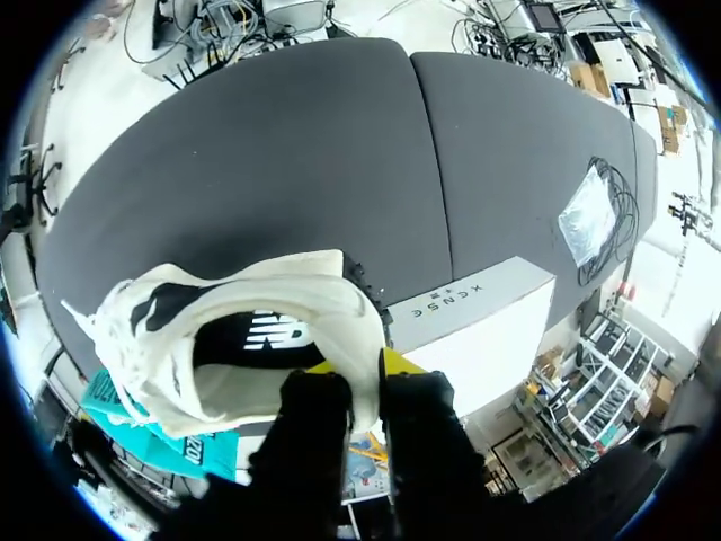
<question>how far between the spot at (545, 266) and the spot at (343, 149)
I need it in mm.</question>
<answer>490</answer>
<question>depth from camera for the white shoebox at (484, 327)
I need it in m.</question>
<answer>0.299</answer>
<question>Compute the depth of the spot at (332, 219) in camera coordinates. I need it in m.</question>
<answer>0.304</answer>
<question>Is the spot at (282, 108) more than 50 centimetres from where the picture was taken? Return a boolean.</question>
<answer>False</answer>
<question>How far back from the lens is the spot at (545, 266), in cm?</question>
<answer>42.8</answer>
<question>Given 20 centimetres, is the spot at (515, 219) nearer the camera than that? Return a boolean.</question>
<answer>False</answer>
